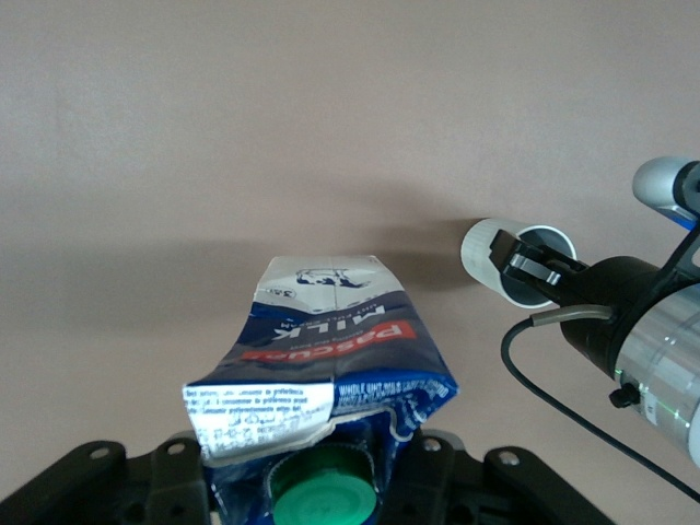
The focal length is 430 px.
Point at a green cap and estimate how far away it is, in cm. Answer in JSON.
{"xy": [322, 486], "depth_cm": 10.8}
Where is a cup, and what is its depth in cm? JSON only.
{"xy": [477, 241], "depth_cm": 44.4}
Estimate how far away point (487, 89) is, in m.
0.450
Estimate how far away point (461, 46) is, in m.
0.438
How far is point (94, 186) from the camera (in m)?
0.419
